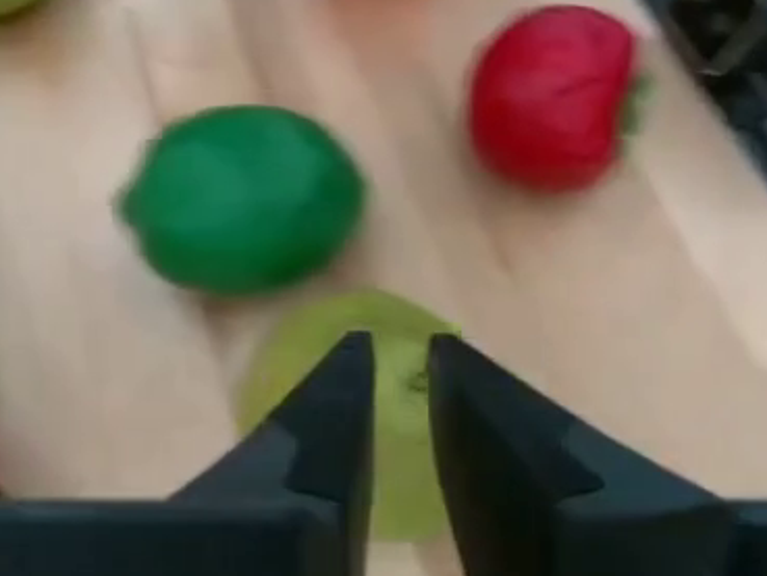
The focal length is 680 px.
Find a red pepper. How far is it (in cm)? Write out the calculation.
Location: (551, 71)
Edges: (531, 185), (564, 7)
Span in pixels = sqrt((564 - 531)^2 + (185 - 7)^2) = 181 px
Actual span ≈ 6.4 cm
Distance = focal length * actual span / span in pixels = 680 * 6.4 / 181 = 24.0 cm
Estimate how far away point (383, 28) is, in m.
0.314
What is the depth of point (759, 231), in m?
0.265
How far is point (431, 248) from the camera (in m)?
0.267
